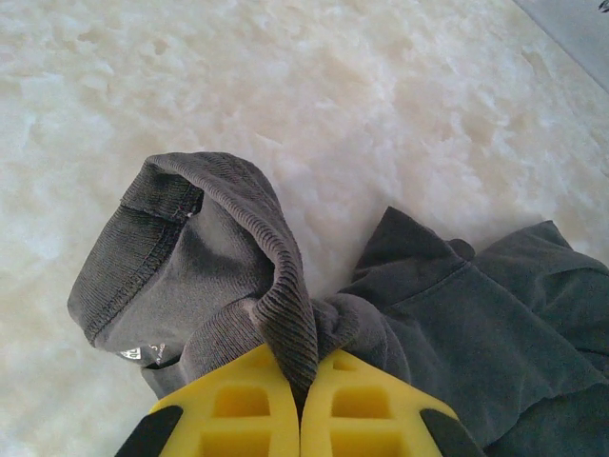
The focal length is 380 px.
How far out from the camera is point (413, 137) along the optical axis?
13.20 inches

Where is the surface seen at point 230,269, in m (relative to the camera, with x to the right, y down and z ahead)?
(-0.020, 0.011, 0.113)

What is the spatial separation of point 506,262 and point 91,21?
360 mm

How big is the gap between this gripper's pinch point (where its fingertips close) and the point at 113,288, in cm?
7.7

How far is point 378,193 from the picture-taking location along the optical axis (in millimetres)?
307

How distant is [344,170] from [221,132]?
101 millimetres

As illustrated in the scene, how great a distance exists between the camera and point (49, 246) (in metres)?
0.223

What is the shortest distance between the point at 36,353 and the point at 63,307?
0.091ft

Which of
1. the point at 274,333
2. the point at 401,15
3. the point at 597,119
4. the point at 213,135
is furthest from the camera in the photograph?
the point at 597,119

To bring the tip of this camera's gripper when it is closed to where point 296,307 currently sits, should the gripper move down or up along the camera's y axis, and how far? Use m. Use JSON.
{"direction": "up", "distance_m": 0.018}

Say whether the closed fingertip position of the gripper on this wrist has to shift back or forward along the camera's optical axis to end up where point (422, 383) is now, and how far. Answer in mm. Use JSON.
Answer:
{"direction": "forward", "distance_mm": 132}

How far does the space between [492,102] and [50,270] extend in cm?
41.3

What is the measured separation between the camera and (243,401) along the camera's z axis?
0.237 feet

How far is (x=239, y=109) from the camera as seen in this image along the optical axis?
0.946ft

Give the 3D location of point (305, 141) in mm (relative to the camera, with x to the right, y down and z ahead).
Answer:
(6, -72, 299)

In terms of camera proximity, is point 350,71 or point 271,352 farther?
point 350,71

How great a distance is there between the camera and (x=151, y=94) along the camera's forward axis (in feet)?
0.885

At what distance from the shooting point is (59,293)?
218 mm

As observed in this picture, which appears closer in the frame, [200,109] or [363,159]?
[200,109]

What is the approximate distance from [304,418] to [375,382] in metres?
0.017

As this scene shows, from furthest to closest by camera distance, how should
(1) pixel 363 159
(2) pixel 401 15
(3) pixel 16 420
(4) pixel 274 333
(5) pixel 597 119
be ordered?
(5) pixel 597 119 → (2) pixel 401 15 → (1) pixel 363 159 → (3) pixel 16 420 → (4) pixel 274 333

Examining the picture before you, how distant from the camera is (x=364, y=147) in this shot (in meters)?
0.316

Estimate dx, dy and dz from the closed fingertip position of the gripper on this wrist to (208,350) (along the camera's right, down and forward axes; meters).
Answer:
(-0.025, -0.002, 0.007)

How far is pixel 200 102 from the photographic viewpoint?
28.0cm

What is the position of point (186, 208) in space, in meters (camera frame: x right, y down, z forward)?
(-0.039, -0.008, 0.129)

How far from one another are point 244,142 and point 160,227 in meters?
0.166

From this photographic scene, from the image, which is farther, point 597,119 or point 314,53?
point 597,119
